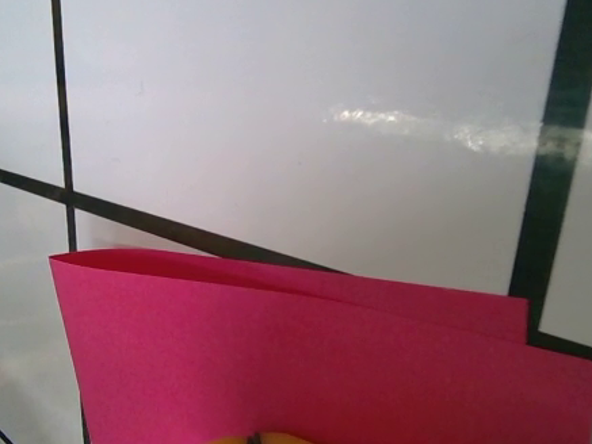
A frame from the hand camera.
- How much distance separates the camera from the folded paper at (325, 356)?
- That's 7.9 cm.
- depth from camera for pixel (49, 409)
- I'd say 15.1 cm.
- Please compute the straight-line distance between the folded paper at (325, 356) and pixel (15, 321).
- My estimate is 12.0 cm.
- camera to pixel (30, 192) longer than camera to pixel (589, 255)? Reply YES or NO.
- YES
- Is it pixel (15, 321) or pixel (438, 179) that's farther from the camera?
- Pixel (15, 321), by depth.
